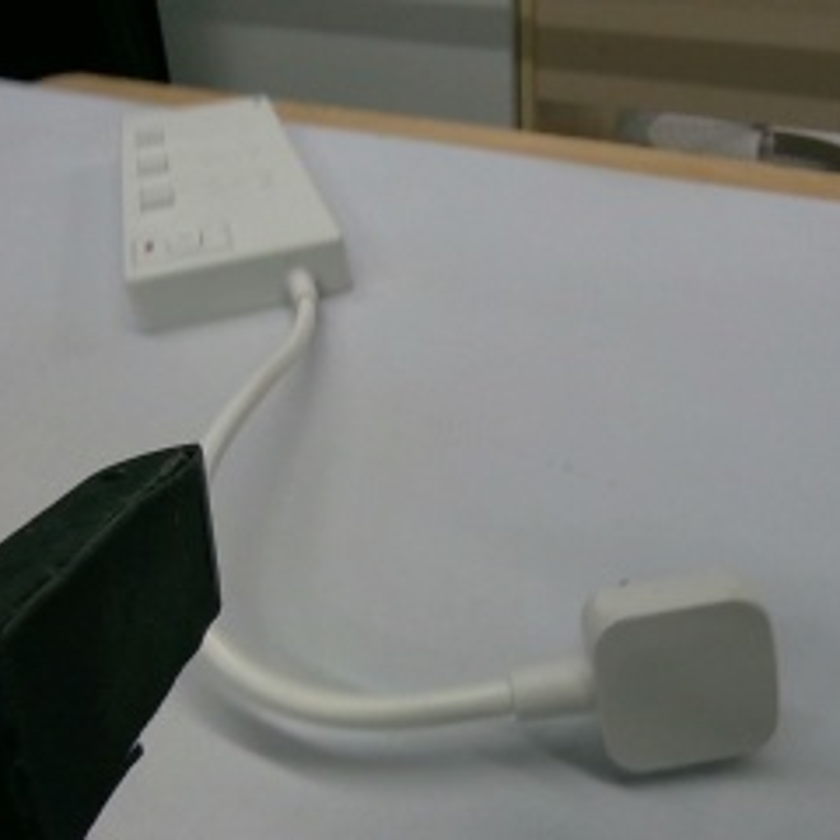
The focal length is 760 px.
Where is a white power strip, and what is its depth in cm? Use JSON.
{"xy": [229, 218], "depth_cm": 32.4}
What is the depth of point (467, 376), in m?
0.27
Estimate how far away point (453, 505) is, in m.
0.22
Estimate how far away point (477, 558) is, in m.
0.21
